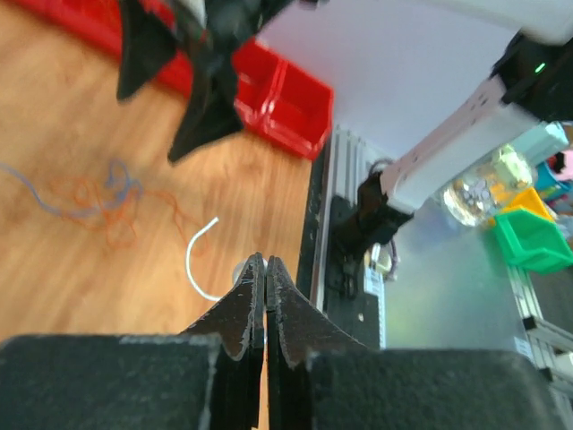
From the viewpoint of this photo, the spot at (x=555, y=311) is 2612 millimeters away.
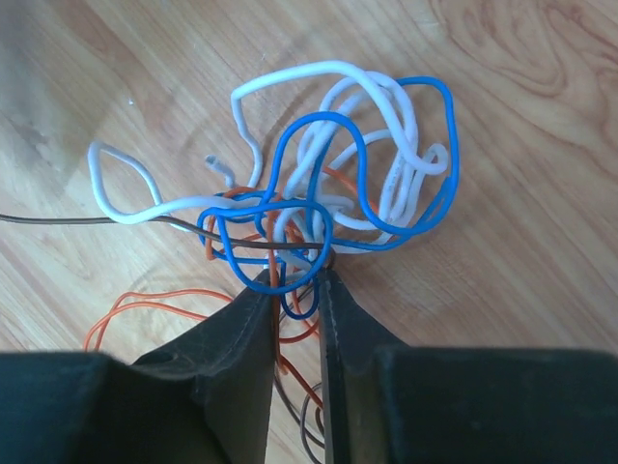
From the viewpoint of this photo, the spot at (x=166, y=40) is 141 millimeters away.
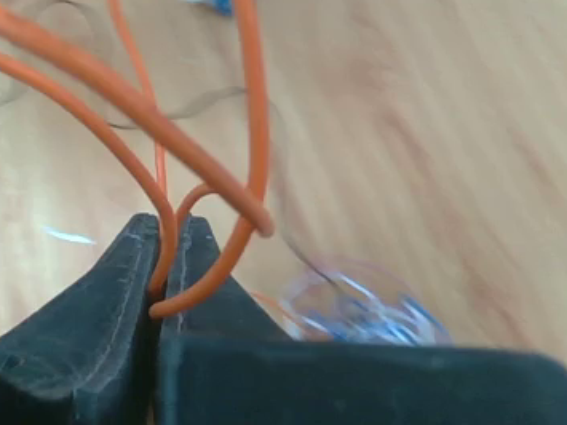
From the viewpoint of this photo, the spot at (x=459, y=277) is 493 millimeters away.
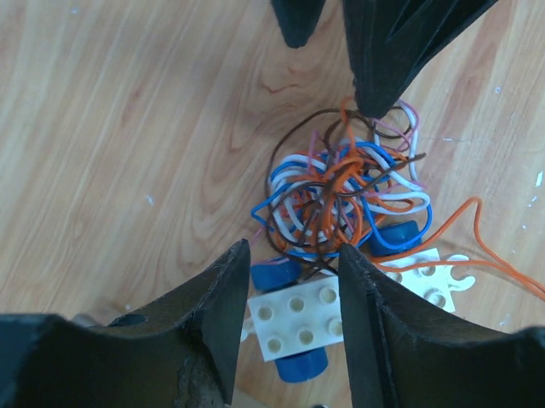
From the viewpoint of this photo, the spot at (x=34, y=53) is 235 millimeters away.
